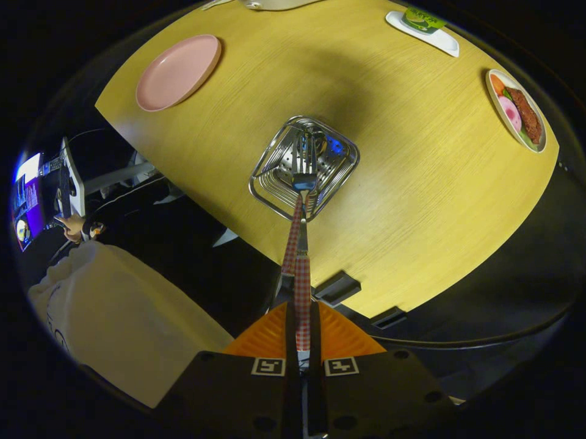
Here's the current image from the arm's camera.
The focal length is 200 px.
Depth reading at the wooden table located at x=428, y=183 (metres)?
I'd estimate 0.227 metres.

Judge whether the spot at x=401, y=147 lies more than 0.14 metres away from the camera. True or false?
true

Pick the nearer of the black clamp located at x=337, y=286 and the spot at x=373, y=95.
Closer: the spot at x=373, y=95

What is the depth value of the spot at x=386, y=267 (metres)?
About 0.300 metres from the camera.

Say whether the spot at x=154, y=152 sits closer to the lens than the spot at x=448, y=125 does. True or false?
false

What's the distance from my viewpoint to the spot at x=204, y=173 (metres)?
The spot at x=204, y=173 sits about 0.293 metres away.

